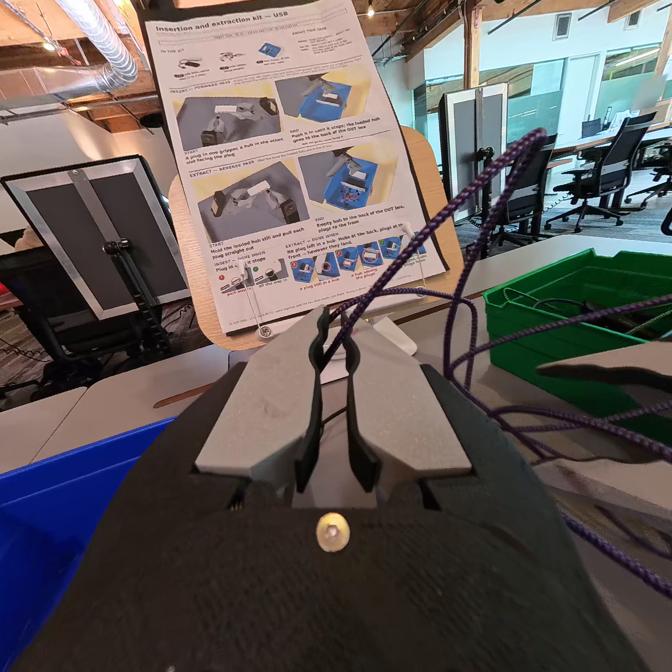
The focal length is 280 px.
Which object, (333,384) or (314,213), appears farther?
(333,384)

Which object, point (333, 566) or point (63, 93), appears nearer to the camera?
point (333, 566)

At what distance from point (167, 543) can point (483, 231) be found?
0.14 metres

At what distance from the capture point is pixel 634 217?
124.62 inches

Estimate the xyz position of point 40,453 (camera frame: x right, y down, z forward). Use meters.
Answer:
(-0.422, 0.167, 0.402)

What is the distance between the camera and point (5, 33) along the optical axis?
312.9cm

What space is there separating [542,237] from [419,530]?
4.07 m

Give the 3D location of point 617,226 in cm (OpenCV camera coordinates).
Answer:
(300.6, -116.5, 301.4)

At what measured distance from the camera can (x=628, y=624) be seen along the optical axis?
163mm

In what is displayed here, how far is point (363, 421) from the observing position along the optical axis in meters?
0.07

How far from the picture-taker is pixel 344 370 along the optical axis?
1.399ft

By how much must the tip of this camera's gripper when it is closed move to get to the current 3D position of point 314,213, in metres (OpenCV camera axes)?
(-0.027, -0.137, 0.198)

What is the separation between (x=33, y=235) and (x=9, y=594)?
220.1cm

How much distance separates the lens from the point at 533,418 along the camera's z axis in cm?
29.5

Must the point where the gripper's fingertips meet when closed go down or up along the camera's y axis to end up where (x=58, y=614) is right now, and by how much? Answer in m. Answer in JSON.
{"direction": "down", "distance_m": 0.058}

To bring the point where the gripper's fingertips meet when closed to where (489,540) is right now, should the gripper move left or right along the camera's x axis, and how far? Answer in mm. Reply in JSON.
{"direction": "right", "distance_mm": 27}

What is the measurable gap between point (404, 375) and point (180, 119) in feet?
1.44

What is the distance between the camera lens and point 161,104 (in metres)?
0.35

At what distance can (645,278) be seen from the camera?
0.35m

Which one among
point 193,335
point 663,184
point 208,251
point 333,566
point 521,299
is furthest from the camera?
point 663,184

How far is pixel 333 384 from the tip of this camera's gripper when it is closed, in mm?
271

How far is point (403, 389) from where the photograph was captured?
0.09 meters

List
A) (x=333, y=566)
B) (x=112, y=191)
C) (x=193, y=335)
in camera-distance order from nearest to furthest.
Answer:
(x=333, y=566)
(x=112, y=191)
(x=193, y=335)

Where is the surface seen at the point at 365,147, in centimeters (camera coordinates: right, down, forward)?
(3.8, -24.1, 36.1)

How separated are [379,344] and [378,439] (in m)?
0.04

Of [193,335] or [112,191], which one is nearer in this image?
[112,191]

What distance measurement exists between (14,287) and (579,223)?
4.96m
